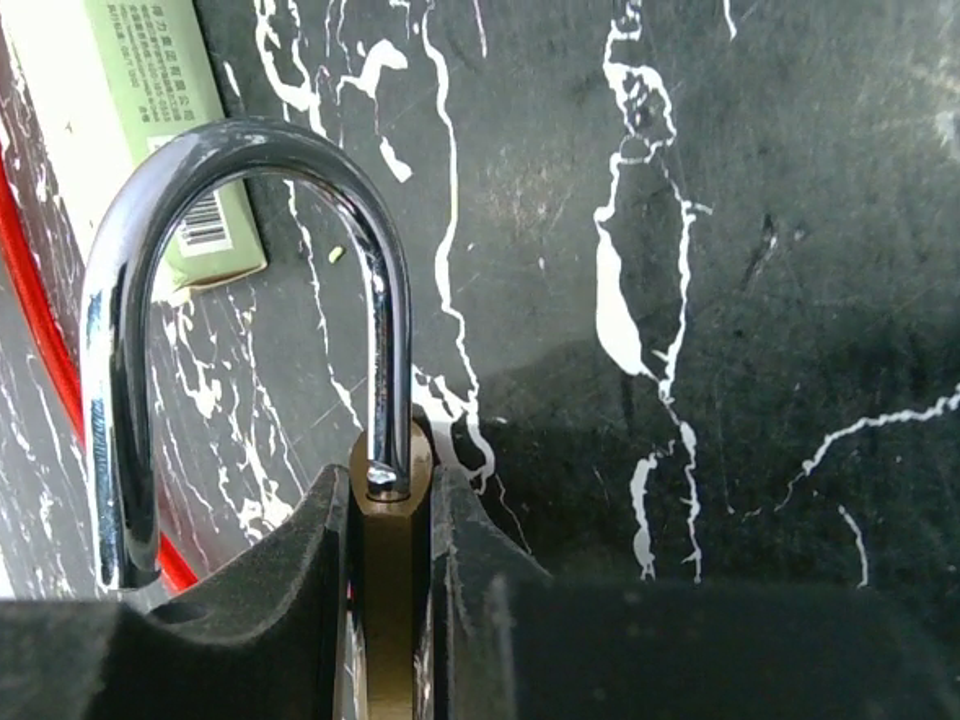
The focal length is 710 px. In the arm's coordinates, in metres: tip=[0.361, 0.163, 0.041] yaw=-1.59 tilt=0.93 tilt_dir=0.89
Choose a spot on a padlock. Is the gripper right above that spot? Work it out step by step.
Padlock: pixel (227, 150)
Where the gripper would land: (481, 444)
Error right in the picture ≈ 0.009 m (measured parallel to the ground, though from here the point appears left of the landing spot)
Error up in the picture ≈ 0.067 m
Picture right, in the arm's axes = (cos(yaw), sin(yaw)) = (cos(-1.59), sin(-1.59)) = (-0.019, -1.000)
Picture up, in the arm's axes = (-sin(yaw), cos(yaw)) = (1.000, -0.019)
Move = error right × picture right + error up × picture up = 0.009 × (-0.019, -1.000) + 0.067 × (1.000, -0.019) = (0.067, -0.010) m
Goal = tip + move = (0.361, 0.163) + (0.067, -0.010) = (0.428, 0.153) m
Length of the move = √(0.067² + (-0.010)²) = 0.068 m
Lined up (within 0.02 m)? 0.068 ≥ 0.02, so no
